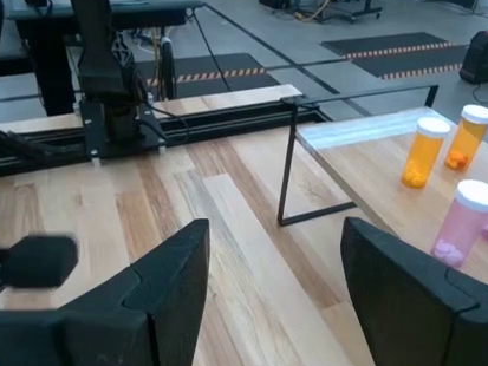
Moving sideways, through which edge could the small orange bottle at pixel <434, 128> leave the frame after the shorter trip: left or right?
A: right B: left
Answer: A
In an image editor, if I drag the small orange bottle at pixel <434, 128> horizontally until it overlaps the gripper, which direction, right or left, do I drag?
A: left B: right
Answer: A
